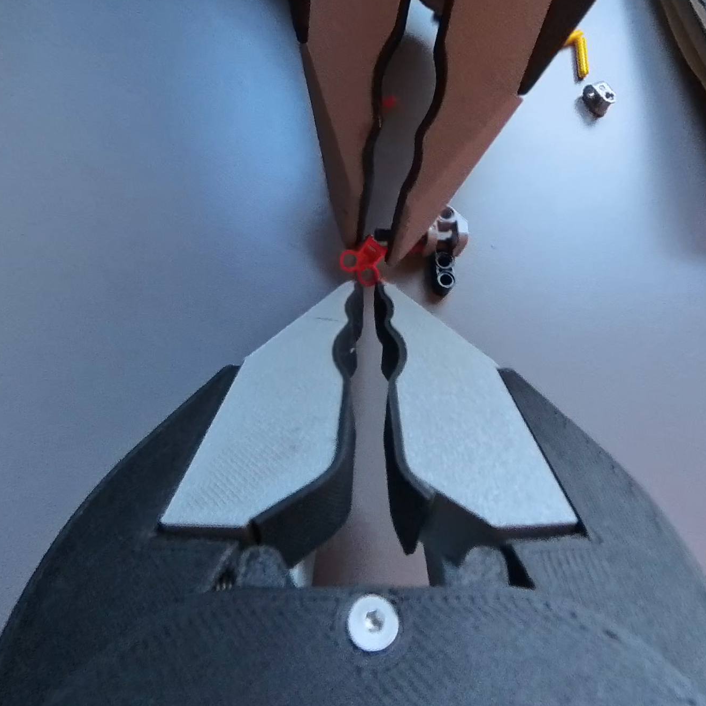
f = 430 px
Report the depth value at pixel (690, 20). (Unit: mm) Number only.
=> 204
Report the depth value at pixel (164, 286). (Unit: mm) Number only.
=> 161
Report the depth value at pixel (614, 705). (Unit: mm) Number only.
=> 45
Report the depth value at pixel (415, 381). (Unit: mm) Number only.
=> 92
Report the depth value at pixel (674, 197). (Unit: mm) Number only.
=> 190
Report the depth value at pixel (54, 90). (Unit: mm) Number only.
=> 175
